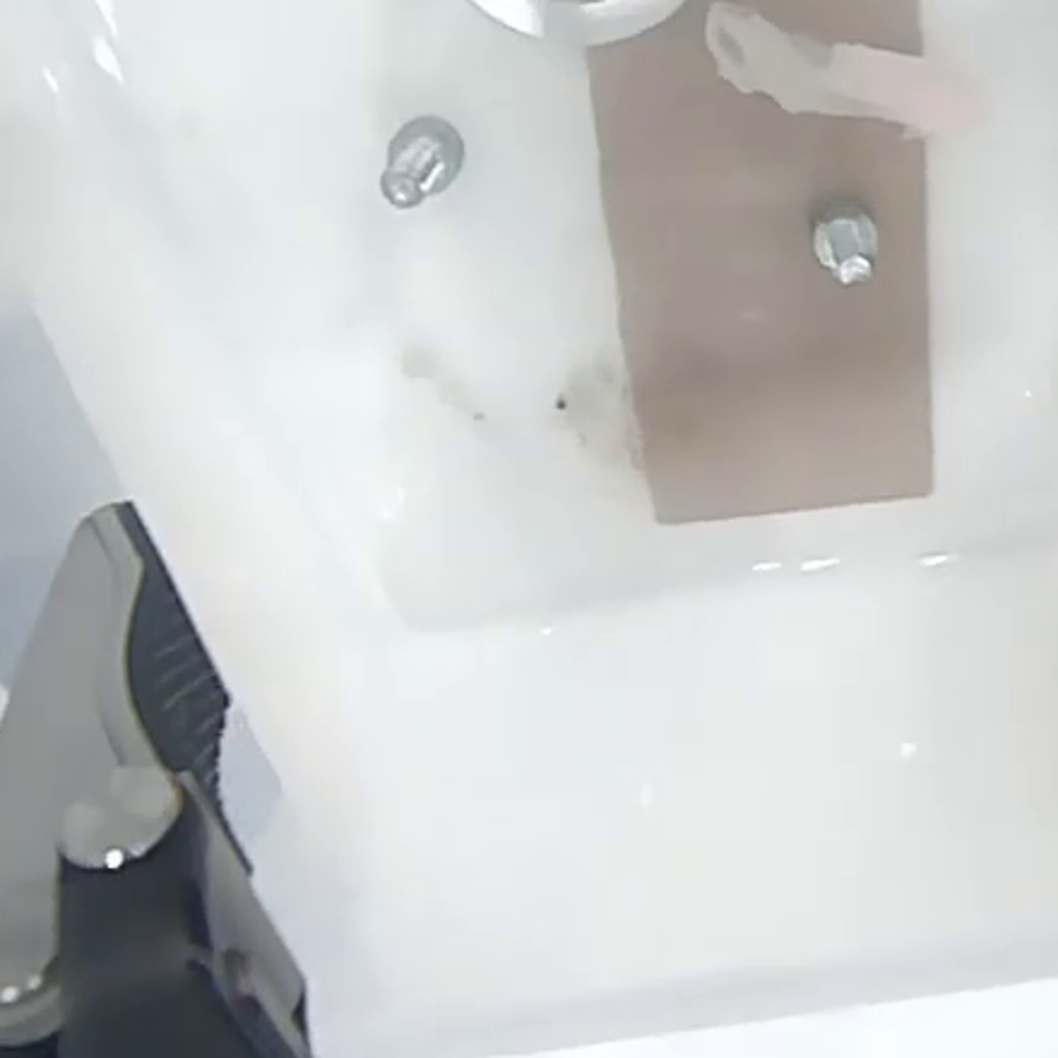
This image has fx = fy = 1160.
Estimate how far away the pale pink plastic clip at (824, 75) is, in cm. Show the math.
Actual size ≈ 4.9 cm
Edge pixels: (706, 43), (969, 114)
Size in the image = √((969 - 706)² + (114 - 43)²) = 272 px
Distance = focal length × actual size / size in the image = 1160 × 4.9 / 272 = 20.9 cm
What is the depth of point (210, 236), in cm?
21.4
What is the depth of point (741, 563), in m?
0.265
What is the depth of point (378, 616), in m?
0.267
